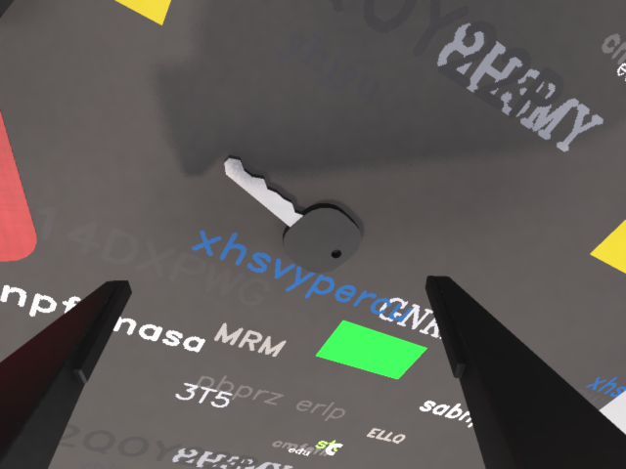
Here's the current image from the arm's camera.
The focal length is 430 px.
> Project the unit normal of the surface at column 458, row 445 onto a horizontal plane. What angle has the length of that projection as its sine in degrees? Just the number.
0
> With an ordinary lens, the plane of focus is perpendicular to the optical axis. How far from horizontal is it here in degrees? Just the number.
34
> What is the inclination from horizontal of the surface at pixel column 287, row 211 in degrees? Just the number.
1
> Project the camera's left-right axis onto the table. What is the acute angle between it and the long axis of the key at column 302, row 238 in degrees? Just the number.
48
